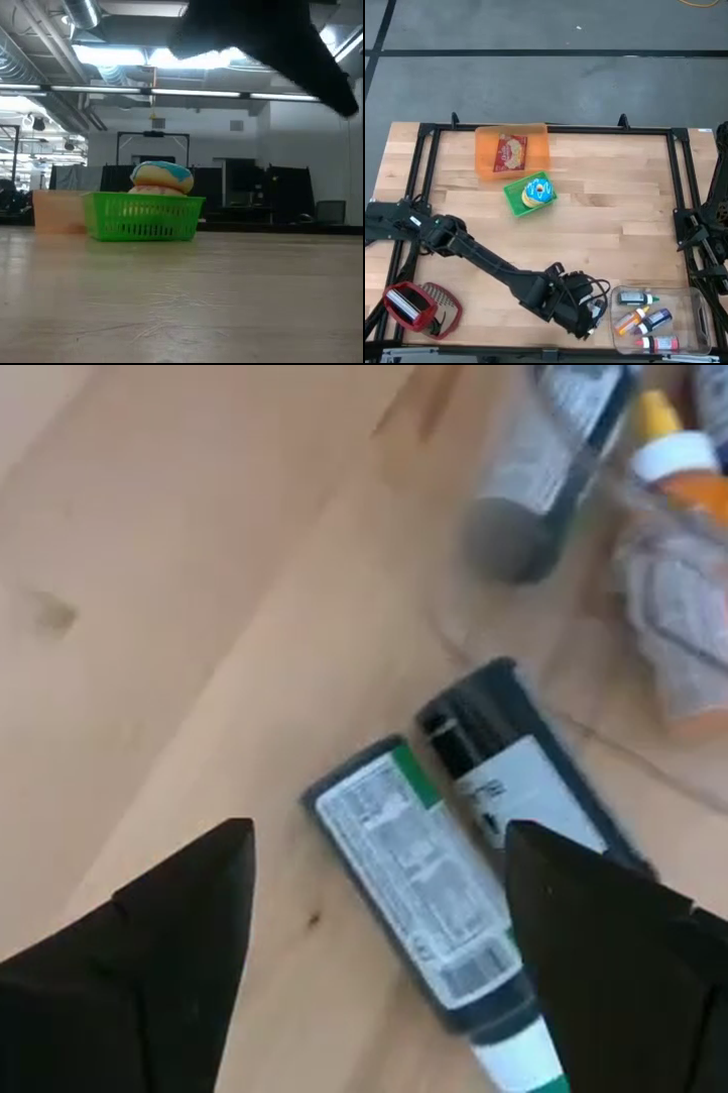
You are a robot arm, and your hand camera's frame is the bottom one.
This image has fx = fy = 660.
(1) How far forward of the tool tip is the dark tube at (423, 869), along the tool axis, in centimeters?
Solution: The dark tube at (423, 869) is 6.0 centimeters ahead.
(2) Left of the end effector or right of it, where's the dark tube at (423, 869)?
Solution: Should be right.
